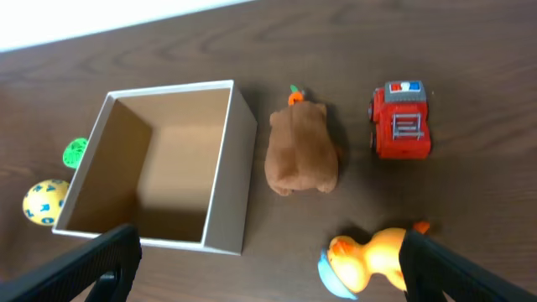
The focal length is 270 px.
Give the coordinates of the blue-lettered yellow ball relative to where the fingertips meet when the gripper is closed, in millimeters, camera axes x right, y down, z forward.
[-307, 29, 280]

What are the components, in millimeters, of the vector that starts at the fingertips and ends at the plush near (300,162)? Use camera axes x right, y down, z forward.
[37, -22, 192]

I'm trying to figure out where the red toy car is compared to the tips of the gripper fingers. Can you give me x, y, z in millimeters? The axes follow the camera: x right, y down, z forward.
[141, -81, 194]

